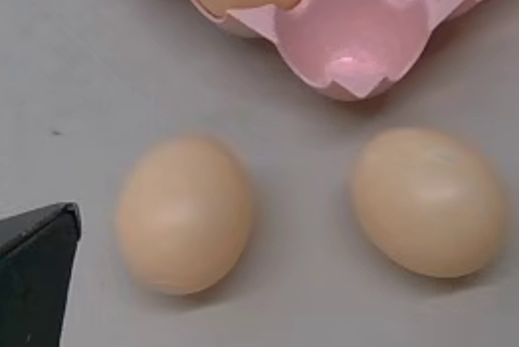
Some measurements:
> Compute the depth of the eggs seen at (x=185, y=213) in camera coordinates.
0.205 meters
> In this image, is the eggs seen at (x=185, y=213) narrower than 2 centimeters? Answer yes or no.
no
